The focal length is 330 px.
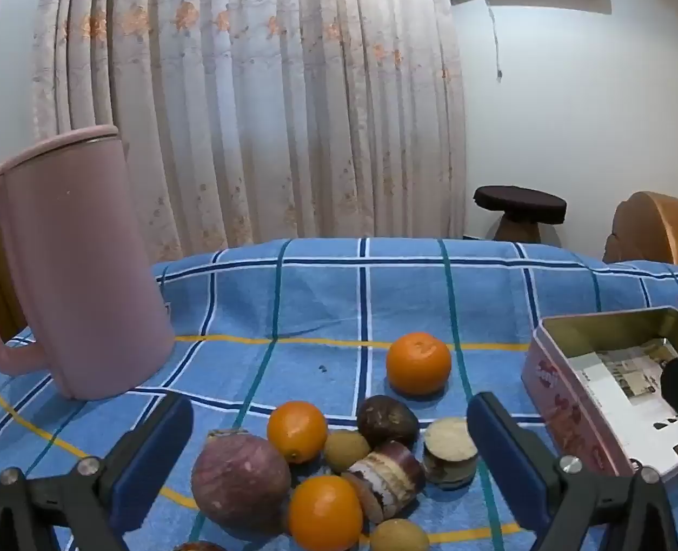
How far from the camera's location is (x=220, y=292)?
12.67 inches

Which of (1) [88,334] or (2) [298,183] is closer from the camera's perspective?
(1) [88,334]

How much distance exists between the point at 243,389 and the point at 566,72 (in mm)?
2632

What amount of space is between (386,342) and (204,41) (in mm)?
1016

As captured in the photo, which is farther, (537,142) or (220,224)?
(537,142)

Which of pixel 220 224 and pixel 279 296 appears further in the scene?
pixel 220 224

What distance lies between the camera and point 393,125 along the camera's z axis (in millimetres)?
1546

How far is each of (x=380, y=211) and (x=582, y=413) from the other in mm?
1511

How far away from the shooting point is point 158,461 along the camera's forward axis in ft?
0.23

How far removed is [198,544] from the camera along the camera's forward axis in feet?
0.34

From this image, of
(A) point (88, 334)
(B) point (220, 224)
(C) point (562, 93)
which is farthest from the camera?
(C) point (562, 93)

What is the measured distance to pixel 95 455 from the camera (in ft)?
0.52

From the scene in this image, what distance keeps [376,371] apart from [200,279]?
209 millimetres

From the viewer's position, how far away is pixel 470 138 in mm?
2222

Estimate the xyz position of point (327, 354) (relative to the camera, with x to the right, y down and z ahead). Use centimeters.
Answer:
(-0.9, 6.4, 26.3)

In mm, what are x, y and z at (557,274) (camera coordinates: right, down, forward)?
(208, -4, 266)

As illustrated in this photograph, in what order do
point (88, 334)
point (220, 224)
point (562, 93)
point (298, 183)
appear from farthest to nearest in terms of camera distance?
point (562, 93)
point (298, 183)
point (220, 224)
point (88, 334)

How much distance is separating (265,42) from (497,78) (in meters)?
1.84

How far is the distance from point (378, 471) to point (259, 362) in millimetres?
152

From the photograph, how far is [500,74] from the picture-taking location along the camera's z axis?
73.90 inches

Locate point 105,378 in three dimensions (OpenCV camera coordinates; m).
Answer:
(-0.195, 0.082, 0.215)

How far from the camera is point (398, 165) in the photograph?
5.340ft

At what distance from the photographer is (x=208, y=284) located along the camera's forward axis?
0.33 m
